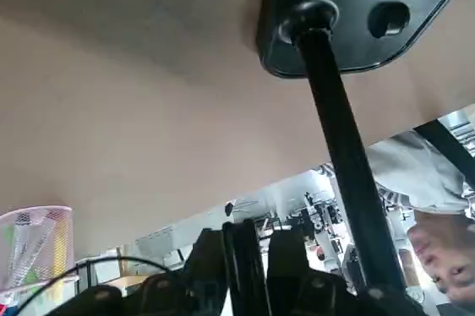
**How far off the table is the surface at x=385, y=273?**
16.4 cm

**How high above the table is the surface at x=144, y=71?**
0.0 cm

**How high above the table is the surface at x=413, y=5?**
2.0 cm

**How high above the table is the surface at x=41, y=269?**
7.7 cm

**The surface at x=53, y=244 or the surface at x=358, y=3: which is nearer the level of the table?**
The surface at x=358, y=3

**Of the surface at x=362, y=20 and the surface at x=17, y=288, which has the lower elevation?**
The surface at x=362, y=20

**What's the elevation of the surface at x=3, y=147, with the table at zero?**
0.0 cm

